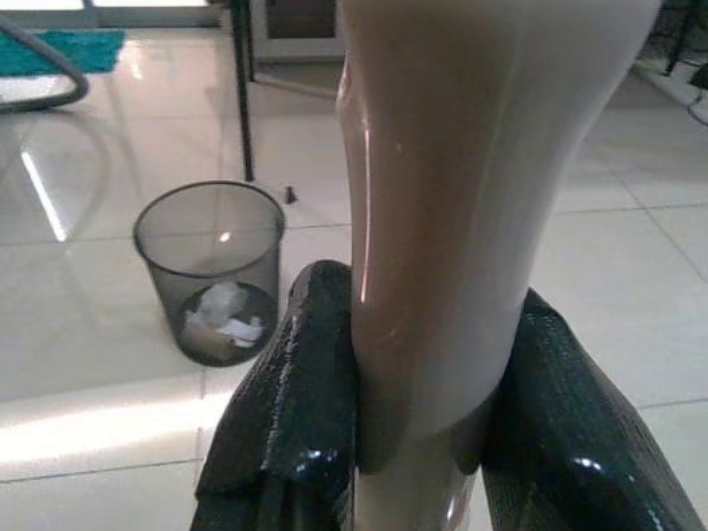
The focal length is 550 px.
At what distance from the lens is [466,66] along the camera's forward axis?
0.200 feet

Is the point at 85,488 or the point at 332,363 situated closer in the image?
the point at 332,363

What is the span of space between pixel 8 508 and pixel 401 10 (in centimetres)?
96.6

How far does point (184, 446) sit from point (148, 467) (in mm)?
57

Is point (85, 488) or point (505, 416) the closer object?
point (505, 416)

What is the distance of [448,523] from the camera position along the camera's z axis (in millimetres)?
88

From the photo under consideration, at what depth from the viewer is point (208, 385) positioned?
0.94m

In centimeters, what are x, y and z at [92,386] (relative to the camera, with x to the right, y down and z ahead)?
(-43.4, 20.0, 93.0)

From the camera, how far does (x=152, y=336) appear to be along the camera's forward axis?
100.1 cm

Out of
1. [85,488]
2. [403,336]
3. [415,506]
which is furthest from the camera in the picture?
[85,488]

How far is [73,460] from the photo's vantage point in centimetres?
84.9

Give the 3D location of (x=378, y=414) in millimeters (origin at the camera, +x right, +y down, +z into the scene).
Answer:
(3, 18, 68)

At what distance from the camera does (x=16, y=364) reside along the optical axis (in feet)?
3.12

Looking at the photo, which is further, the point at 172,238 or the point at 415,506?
the point at 172,238

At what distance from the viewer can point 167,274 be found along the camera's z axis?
2.666 feet

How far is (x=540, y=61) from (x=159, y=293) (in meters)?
0.88

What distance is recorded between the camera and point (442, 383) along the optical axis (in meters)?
0.06

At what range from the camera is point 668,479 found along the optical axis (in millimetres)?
61

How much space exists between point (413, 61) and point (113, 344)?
1030 mm

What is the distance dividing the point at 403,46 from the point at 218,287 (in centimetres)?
80.5

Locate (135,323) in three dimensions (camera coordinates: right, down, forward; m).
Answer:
(-0.400, 0.105, 1.020)

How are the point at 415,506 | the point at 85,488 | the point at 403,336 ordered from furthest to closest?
the point at 85,488 → the point at 415,506 → the point at 403,336

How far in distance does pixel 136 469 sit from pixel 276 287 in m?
0.34
